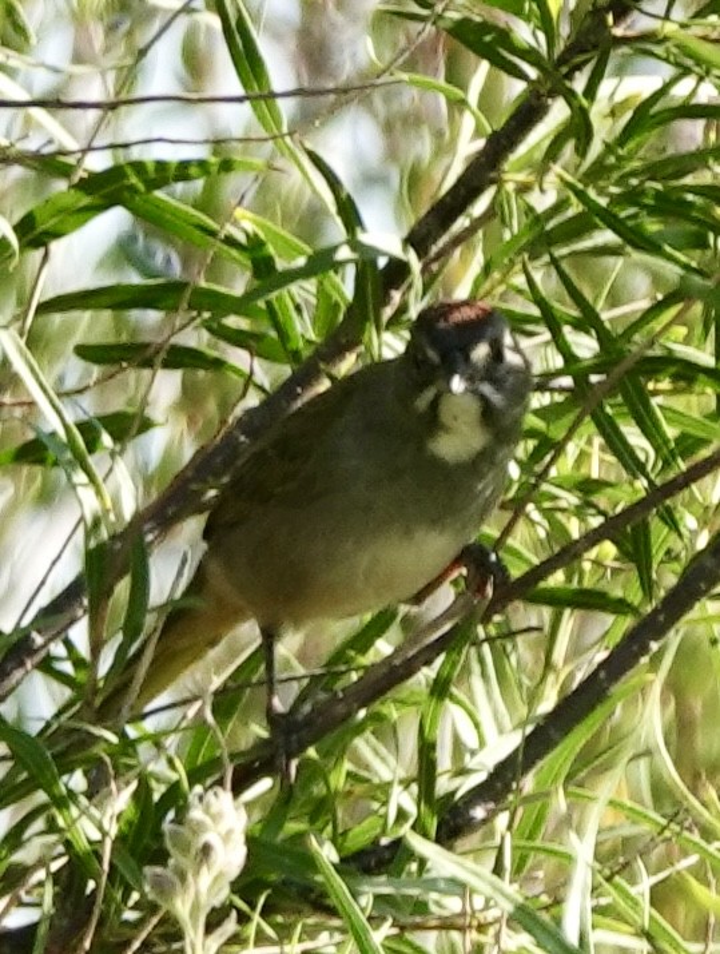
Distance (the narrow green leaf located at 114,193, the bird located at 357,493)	0.156 meters.
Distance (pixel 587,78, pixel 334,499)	0.186 meters.
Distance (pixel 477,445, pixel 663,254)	0.146 meters.
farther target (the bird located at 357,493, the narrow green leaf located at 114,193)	The bird.
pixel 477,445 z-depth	0.770 meters.
